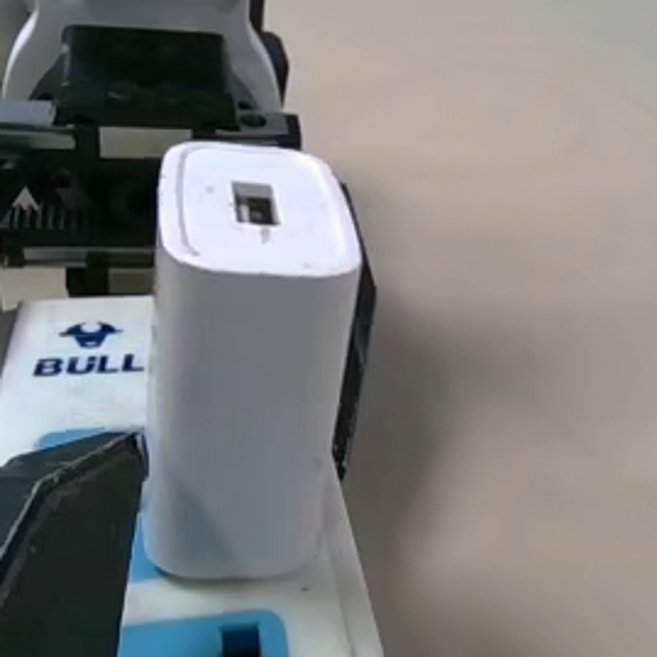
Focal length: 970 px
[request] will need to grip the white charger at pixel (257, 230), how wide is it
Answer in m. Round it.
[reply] About 0.02 m across.
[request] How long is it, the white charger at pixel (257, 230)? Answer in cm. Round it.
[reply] Roughly 6 cm.
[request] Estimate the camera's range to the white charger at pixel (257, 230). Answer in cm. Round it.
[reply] The camera is 12 cm from the white charger at pixel (257, 230).
